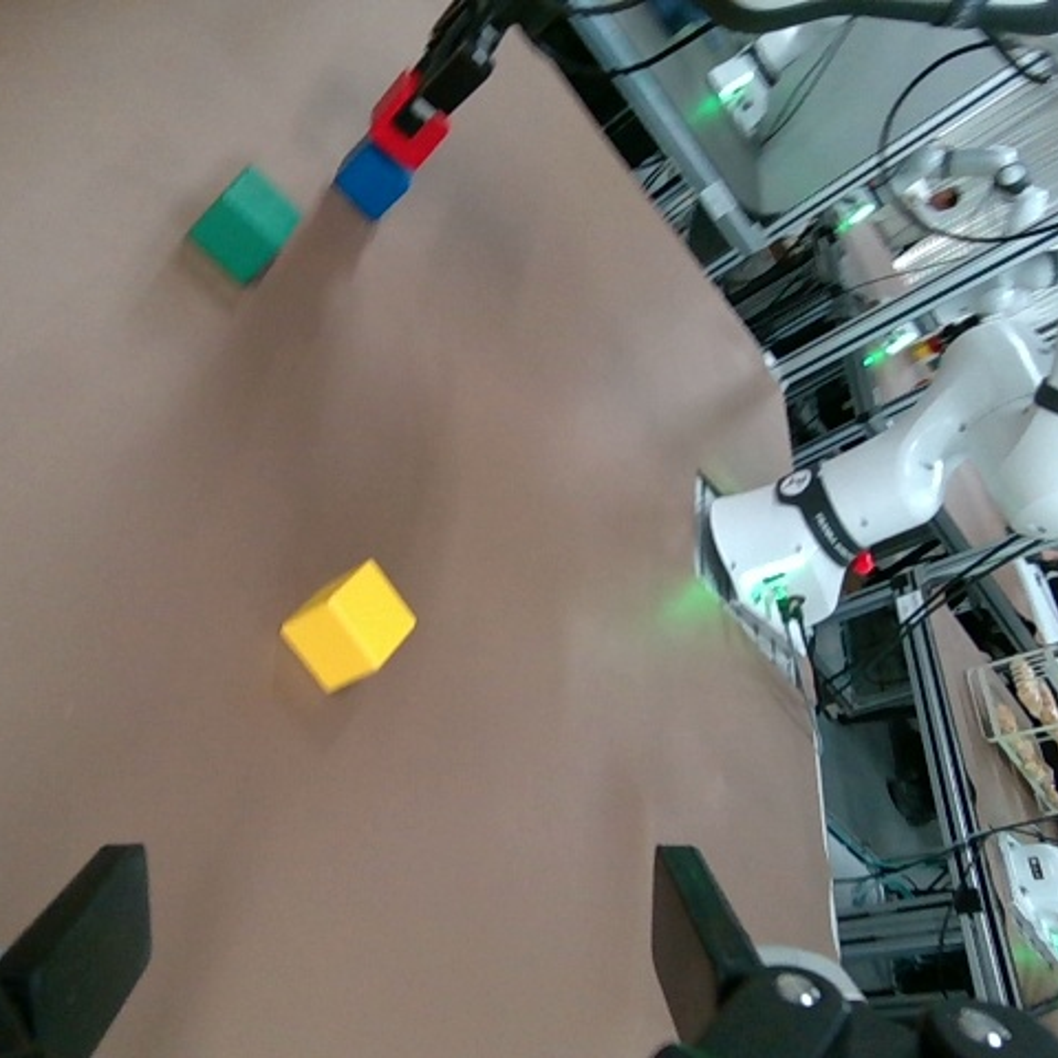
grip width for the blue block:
5.5 centimetres
